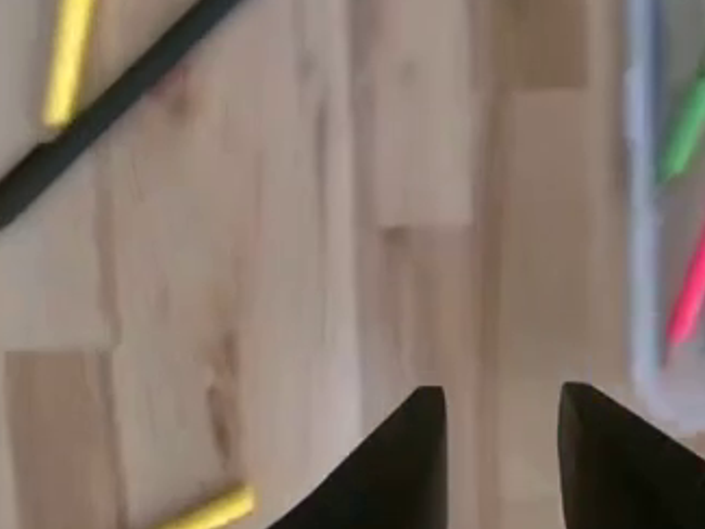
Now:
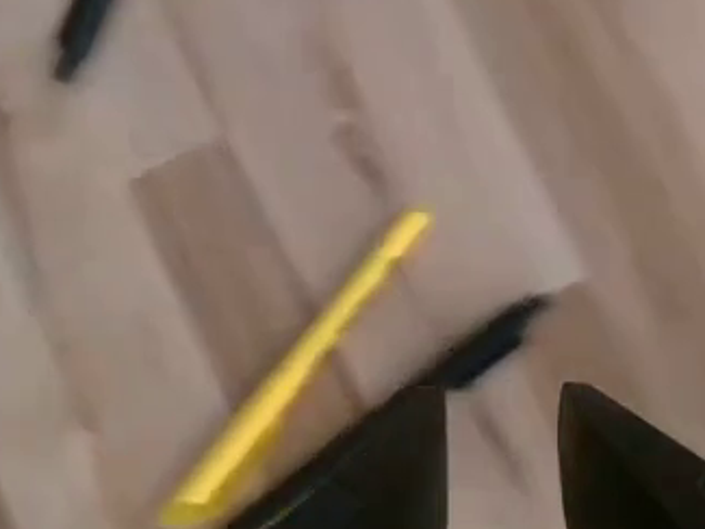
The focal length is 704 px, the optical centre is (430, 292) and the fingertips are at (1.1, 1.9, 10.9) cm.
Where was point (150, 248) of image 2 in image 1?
[3, 420]
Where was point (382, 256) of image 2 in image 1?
[200, 522]
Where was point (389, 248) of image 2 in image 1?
[209, 517]
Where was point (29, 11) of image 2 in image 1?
out of view
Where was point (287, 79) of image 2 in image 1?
[184, 322]
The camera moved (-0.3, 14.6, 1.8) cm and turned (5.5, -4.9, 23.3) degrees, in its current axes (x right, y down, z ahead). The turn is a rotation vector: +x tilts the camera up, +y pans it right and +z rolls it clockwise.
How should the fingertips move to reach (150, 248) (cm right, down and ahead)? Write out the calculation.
In image 1: (3, 420)
Lens distortion: small
Without the rotation = (3, 420) rotated by (-5.5, 4.9, -23.3) degrees = (164, 629)
Parallax in y = 629 - 248 = 381 px
Pixels from centre = 629 - 292 = 337 px
Depth = (focal length · move down - pixels from centre · move ahead) / parallax = (704 · 14.6 - 337 · 1.8) / 381 = (10278.4 - 606.6) / 381 = 9671.8 / 381 = 25.4 cm
Right of the camera = (x - centre x) · depth / focal length = (150 - 430) · 25.4 / 704 = -10.1 cm
Down from the camera = (y - centre y) · depth / focal length = (248 - 292) · 25.4 / 704 = -1.6 cm
Offset = (right, down, depth) - fingertips = (-10.1, -1.6, 25.4) - (1.1, 1.9, 10.9) = (-11.2, -3.5, 14.5) cm
Between the fingers? no
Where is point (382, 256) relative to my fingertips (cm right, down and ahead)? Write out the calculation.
In image 1: (200, 522)
Lens distortion: small
Without the rotation = (200, 522) rotated by (-5.5, 4.9, -23.3) degrees = (380, 656)
Parallax in y = 656 - 256 = 400 px
Pixels from centre = 656 - 292 = 364 px
Depth = (focal length · move down - pixels from centre · move ahead) / parallax = (704 · 14.6 - 364 · 1.8) / 400 = (10278.4 - 655.2) / 400 = 9623.2 / 400 = 24.1 cm
Right of the camera = (x - centre x) · depth / focal length = (382 - 430) · 24.1 / 704 = -1.6 cm
Down from the camera = (y - centre y) · depth / focal length = (256 - 292) · 24.1 / 704 = -1.2 cm
Offset = (right, down, depth) - fingertips = (-1.6, -1.2, 24.1) - (1.1, 1.9, 10.9) = (-2.7, -3.1, 13.2) cm
Between the fingers? no
